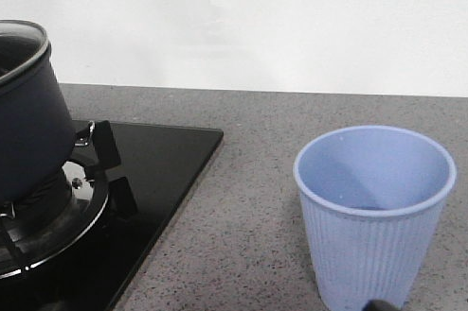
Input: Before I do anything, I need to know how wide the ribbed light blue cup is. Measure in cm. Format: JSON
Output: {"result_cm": 7.2}
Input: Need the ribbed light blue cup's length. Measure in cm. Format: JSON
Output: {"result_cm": 11.3}
